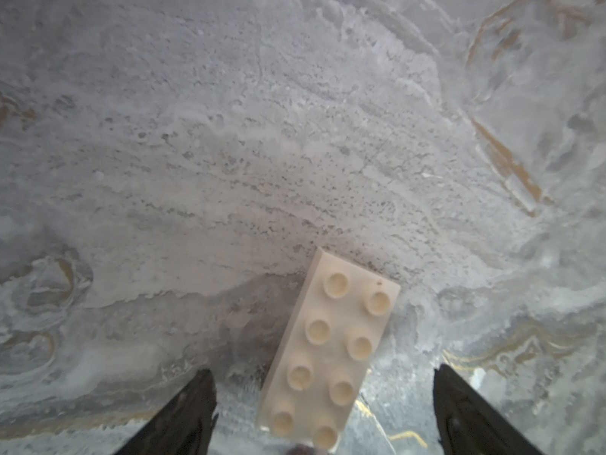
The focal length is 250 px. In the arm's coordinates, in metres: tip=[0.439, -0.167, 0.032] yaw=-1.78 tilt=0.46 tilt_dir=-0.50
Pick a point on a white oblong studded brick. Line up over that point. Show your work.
White oblong studded brick: pixel (328, 351)
Going straight down, the gripper lands at: (325, 377)
Gap right in the picture ≈ 0.001 m
Gap up in the picture ≈ 0.010 m
Picture right, in the arm's axes = (cos(yaw), sin(yaw)) = (cos(-1.78), sin(-1.78)) = (-0.208, -0.978)
Picture up, in the arm's axes = (-sin(yaw), cos(yaw)) = (0.978, -0.208)
Move = gap right × picture right + gap up × picture up = 0.001 × (-0.208, -0.978) + 0.010 × (0.978, -0.208) = (0.010, -0.003) m
New position = tip + move = (0.439, -0.167) + (0.010, -0.003) = (0.449, -0.170) m
Length of the move = √(0.010² + (-0.003)²) = 0.010 m
Lined up before moving (within 0.02 m)? 0.010 < 0.02, so yes
